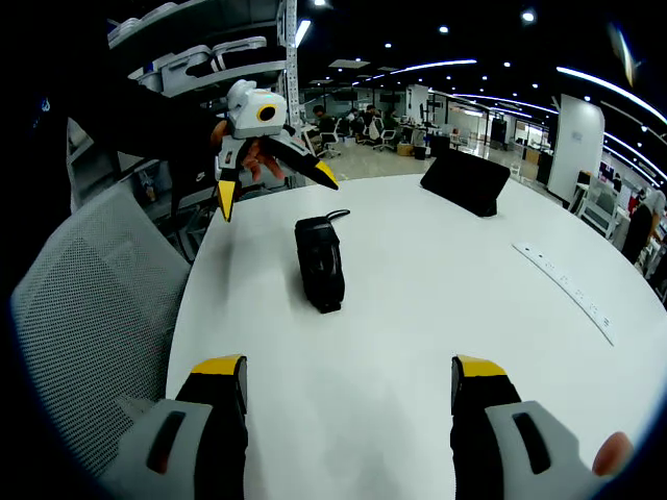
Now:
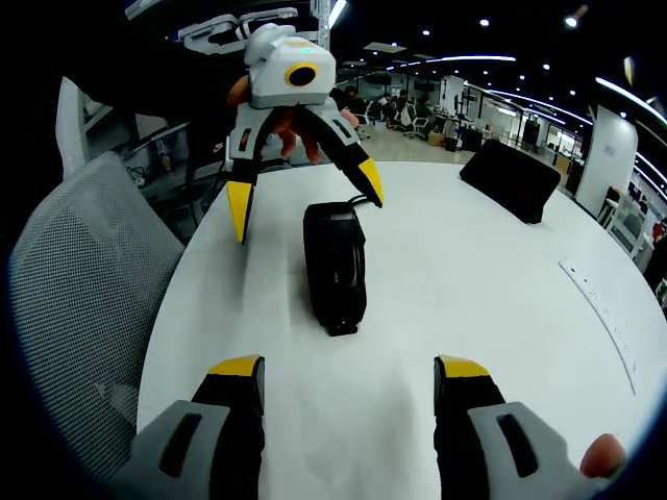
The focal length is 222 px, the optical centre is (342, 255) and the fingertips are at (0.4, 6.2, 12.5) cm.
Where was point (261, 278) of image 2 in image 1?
[263, 283]
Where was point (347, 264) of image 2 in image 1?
[329, 258]
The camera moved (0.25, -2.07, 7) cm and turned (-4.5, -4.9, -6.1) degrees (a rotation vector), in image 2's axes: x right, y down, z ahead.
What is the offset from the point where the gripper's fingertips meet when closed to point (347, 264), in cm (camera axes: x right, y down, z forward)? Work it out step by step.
In image 1: (329, 258)
Lens distortion: small
Without the rotation = (329, 258) rotated by (4.5, 4.9, 6.1) degrees = (349, 240)
Parallax in y = 240 − 264 = -24 px
Pixels from centre = 240 − 255 = -15 px
Depth = (focal length × move down − pixels from centre × move ahead) ÷ parallax = (222 × (-2.07) − (-15) × 7) ÷ (-24) = (-459.54 − (-105)) ÷ (-24) = -354.54 ÷ (-24) = 14.8 cm
Right of the camera = (x − centre x) × depth ÷ focal length = (347 − 342) × 14.8 ÷ 222 = 0.3 cm
Down from the camera = (y − centre y) × depth ÷ focal length = (264 − 255) × 14.8 ÷ 222 = 0.6 cm
From the fingertips = (right, down, depth) − fingertips = (0.3, 0.6, 14.8) − (0.4, 6.2, 12.5) = (-0.1, -5.6, 2.3) cm
Between the fingers? no
